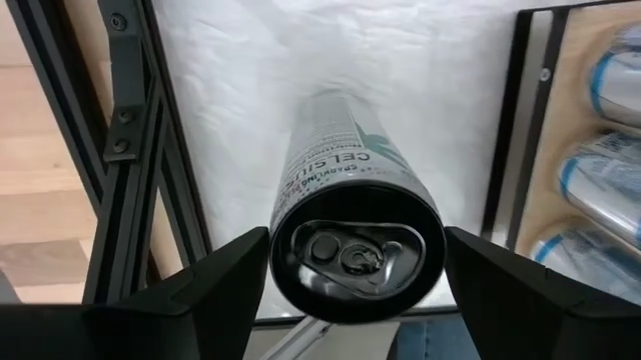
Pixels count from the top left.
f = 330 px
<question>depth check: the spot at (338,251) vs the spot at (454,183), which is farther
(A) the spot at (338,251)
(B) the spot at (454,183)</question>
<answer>(B) the spot at (454,183)</answer>
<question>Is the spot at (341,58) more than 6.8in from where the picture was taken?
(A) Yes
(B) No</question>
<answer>(A) Yes</answer>
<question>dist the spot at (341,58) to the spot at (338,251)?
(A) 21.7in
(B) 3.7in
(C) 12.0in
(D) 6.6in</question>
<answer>(D) 6.6in</answer>
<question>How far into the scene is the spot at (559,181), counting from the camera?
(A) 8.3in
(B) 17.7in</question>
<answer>(A) 8.3in</answer>
